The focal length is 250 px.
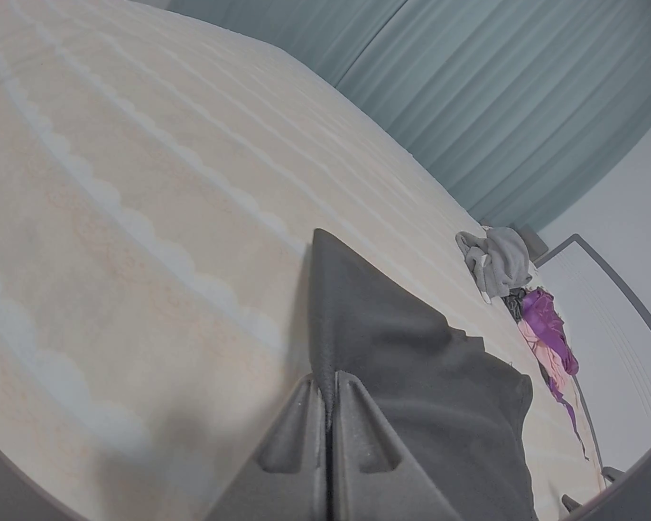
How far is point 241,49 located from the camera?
514 mm

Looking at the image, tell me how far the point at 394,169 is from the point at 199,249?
56.5 cm

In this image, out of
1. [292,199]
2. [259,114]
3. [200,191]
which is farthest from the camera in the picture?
[259,114]

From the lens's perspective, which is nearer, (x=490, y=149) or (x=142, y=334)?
(x=142, y=334)

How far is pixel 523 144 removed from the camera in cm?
116.4

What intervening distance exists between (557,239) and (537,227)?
22.5cm

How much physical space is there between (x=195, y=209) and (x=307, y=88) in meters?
0.661

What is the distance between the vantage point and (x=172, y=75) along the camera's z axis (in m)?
0.220

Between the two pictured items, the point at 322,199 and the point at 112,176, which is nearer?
the point at 112,176

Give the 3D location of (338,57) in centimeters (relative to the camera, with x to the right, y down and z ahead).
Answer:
(7.4, -121.3, 120.5)

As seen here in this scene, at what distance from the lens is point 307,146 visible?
12.39 inches

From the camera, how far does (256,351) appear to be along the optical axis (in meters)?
0.116

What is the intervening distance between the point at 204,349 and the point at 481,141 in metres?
1.707

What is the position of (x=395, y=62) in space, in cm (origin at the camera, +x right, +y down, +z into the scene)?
(40.4, -113.7, 114.4)

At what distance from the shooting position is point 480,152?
128.9 centimetres

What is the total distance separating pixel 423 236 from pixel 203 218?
0.343 meters

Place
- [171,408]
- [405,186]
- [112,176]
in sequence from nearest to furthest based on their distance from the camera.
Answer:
[171,408] → [112,176] → [405,186]

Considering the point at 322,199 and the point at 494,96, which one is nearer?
the point at 322,199

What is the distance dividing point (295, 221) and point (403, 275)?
13.3cm

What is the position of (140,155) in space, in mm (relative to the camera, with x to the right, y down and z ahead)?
(-125, -70, 135)

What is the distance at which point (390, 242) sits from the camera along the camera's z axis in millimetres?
291

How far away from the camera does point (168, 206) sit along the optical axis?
13.0 cm

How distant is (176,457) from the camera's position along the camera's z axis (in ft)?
0.222
